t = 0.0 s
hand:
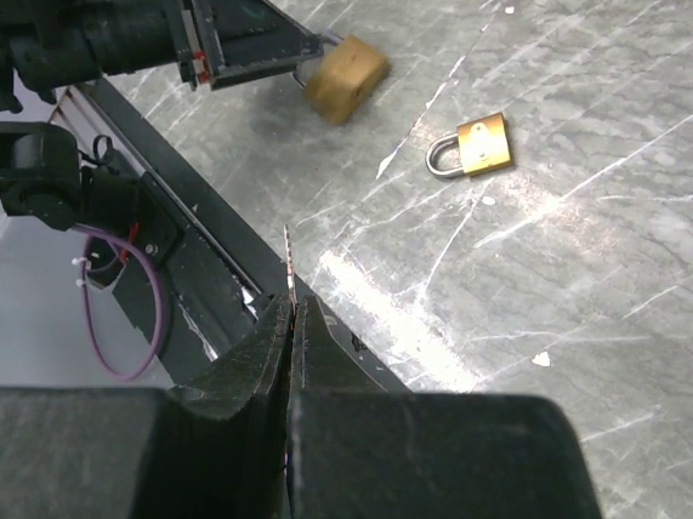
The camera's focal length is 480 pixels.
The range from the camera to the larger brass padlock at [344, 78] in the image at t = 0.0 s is 38.9 cm.
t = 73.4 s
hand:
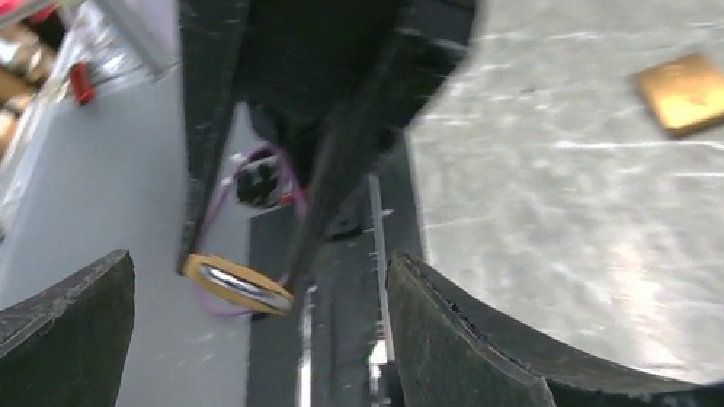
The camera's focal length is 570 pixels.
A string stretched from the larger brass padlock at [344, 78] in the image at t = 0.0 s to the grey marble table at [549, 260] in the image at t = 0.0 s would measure 21.2 cm.
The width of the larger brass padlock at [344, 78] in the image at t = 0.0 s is 4.8 cm.
